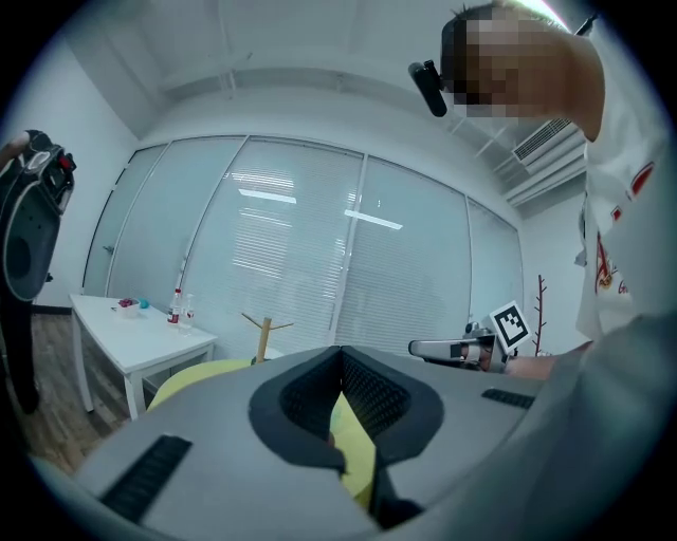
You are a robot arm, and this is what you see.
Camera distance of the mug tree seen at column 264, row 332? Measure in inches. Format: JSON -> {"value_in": 16.0}
